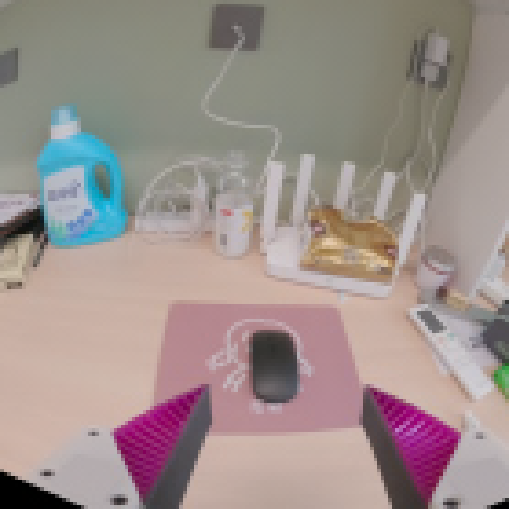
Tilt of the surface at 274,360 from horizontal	4 degrees
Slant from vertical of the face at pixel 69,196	3 degrees
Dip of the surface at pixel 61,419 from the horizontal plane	0 degrees
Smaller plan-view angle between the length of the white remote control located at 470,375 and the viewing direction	26 degrees
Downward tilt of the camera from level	35 degrees
